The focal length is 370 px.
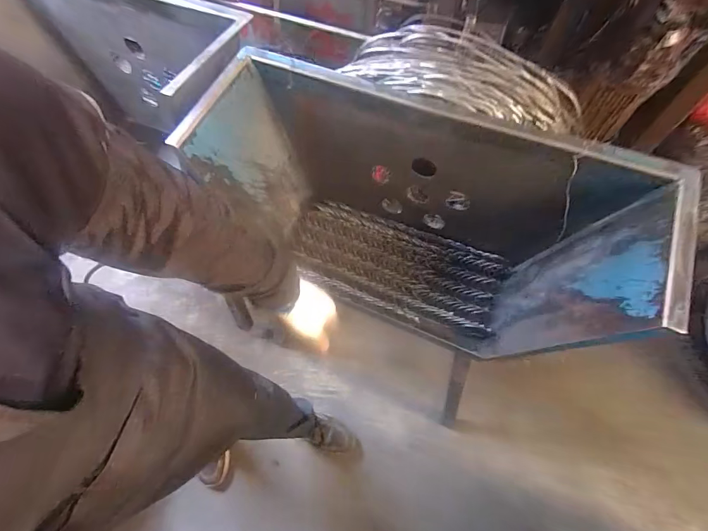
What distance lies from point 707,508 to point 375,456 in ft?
2.999

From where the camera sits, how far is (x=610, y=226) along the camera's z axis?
630mm

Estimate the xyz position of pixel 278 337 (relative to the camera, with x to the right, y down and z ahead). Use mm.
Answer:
(-277, 263, 1339)

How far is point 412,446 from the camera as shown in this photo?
1187 millimetres

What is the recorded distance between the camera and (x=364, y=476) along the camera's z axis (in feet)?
3.791

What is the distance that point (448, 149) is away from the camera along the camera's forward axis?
0.670 metres

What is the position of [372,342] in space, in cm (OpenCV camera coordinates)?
(6.4, 26.7, 129.7)

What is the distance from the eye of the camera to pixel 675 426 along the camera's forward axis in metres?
1.157

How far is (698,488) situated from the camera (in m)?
1.087

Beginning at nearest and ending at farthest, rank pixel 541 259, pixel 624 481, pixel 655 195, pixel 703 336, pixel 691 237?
pixel 691 237 < pixel 655 195 < pixel 541 259 < pixel 624 481 < pixel 703 336

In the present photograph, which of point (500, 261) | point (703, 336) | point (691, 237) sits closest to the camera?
point (691, 237)

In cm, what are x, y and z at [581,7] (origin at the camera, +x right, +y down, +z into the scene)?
(59.0, -67.0, 102.4)

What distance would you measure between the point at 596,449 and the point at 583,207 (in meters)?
0.911

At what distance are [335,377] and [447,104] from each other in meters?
0.955

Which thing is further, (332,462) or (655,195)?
(332,462)

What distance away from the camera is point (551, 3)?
1.037 metres

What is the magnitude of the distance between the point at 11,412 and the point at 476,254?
83.4 centimetres

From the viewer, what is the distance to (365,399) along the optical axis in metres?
1.249

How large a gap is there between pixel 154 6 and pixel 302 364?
1054mm

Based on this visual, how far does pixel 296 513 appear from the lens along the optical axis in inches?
44.18

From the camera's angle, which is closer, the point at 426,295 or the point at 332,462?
the point at 426,295

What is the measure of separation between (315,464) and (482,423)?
567mm

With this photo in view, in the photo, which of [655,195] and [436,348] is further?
[436,348]
